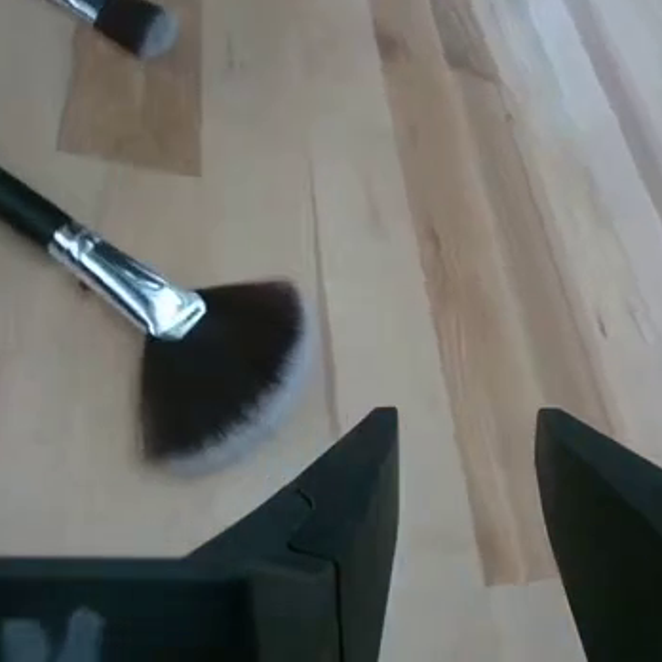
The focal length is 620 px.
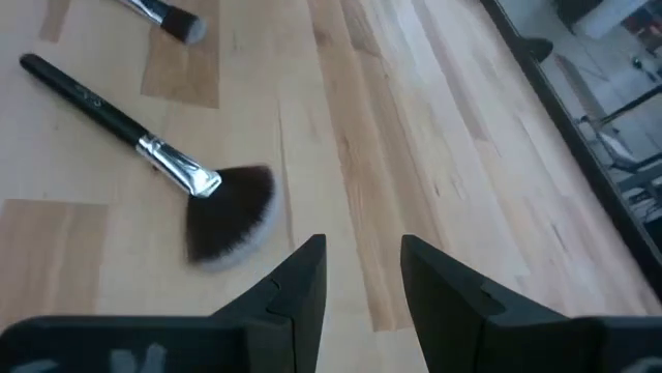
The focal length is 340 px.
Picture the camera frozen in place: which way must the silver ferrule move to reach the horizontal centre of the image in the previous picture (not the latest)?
Right.

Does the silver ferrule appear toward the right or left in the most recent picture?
Left.

